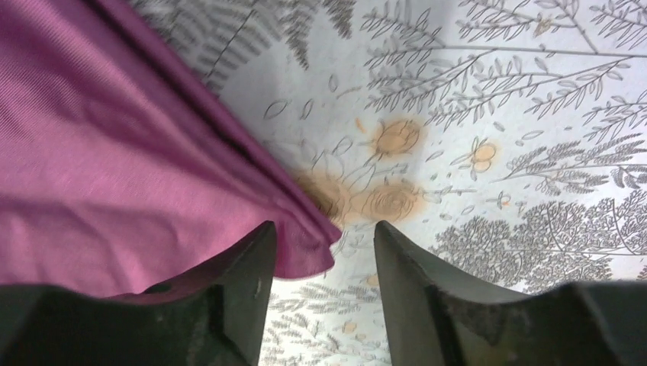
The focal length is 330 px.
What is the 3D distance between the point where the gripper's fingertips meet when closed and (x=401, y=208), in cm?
5.0

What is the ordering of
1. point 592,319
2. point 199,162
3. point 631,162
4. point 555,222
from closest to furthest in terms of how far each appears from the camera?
point 592,319 → point 199,162 → point 631,162 → point 555,222

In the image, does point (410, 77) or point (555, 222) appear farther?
point (555, 222)

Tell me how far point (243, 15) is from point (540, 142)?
14.2 cm

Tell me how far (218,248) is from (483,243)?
15.5 centimetres

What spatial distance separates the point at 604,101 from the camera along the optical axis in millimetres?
144

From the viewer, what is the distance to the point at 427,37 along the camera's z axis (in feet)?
0.404

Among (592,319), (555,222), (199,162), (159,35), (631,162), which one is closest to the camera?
(592,319)

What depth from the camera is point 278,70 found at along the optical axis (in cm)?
12.8

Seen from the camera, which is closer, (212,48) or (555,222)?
(212,48)

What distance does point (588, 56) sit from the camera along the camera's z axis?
0.428ft

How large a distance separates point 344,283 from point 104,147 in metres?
0.154

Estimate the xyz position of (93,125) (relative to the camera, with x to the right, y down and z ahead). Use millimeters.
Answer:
(-95, -25, 133)

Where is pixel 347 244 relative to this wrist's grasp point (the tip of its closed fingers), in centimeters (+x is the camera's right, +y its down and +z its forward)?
(1.3, 1.5, 4.4)

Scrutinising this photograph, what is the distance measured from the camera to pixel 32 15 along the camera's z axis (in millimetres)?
107

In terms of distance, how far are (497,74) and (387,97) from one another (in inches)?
1.78

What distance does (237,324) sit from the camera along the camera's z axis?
0.088m

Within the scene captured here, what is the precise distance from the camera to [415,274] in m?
0.085

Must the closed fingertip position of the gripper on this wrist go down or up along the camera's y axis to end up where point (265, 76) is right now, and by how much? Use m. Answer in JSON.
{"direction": "up", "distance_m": 0.061}

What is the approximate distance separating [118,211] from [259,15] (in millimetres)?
116

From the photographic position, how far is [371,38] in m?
0.122

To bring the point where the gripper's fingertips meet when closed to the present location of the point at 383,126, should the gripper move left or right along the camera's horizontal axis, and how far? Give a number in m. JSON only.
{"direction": "right", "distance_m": 0.026}

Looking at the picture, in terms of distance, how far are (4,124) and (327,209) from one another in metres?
0.142

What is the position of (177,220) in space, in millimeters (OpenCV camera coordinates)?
(-74, 17, 164)

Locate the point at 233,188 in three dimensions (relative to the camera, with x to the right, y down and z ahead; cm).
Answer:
(-4.3, 0.1, 15.1)

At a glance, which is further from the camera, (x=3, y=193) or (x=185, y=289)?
(x=3, y=193)

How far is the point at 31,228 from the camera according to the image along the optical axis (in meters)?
0.167
